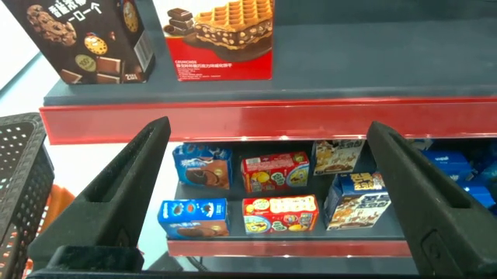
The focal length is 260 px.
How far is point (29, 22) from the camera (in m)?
0.21
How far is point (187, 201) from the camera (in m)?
0.51
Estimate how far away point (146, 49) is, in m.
0.26
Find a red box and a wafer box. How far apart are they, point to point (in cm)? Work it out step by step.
Red box: pixel (287, 213), depth ≈ 49.5 cm
Wafer box: pixel (218, 30), depth ≈ 21.8 cm
Offset in the image plane ≈ 25.6 cm
Depth offset = 49.5 - 21.8 = 27.7 cm
Straight-line distance = √(offset in the image plane² + depth offset²) = √(25.6² + 27.7²) = 37.7 cm
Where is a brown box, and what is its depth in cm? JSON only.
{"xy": [87, 33], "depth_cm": 22.0}
